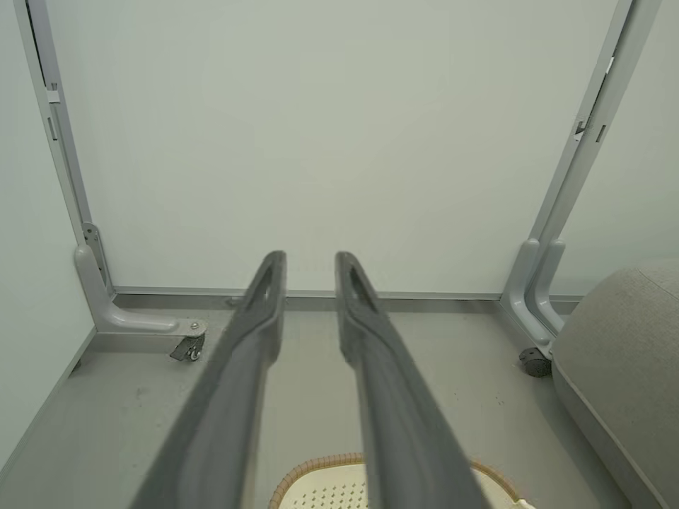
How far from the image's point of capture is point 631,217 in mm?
813

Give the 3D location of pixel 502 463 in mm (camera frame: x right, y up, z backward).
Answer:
(261, -336, -586)

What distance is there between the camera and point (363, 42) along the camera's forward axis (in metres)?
0.550

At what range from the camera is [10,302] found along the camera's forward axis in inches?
15.17

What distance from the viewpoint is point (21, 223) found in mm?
396

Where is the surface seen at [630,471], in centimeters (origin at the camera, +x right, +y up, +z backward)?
(39.4, -29.5, -49.7)

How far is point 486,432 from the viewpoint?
63.3 cm

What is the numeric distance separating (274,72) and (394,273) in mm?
480

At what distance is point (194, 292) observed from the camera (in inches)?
29.30

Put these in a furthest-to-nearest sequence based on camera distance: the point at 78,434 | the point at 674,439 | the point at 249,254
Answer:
the point at 249,254 > the point at 78,434 > the point at 674,439

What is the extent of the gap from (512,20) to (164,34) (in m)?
0.556

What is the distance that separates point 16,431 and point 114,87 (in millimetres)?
523

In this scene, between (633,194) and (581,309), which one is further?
(633,194)

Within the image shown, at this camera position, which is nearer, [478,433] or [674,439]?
[674,439]

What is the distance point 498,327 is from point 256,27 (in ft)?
2.693

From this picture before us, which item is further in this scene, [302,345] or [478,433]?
[302,345]

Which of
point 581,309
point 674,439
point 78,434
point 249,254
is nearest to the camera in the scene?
point 674,439

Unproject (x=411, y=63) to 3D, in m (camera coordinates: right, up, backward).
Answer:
(0.121, 0.317, -0.581)

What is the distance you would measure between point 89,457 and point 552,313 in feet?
3.068

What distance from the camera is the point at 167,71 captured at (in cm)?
51.5

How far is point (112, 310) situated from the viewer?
59.6cm

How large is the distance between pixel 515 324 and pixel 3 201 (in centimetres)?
101.9

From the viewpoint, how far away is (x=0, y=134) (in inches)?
13.74
